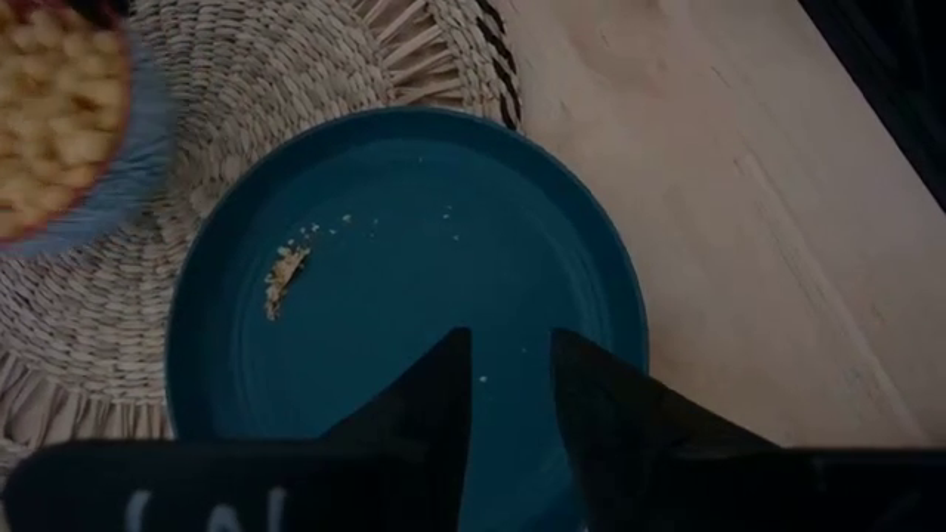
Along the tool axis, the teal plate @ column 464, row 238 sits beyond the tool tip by 0.115m.
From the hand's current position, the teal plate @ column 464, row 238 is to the left.
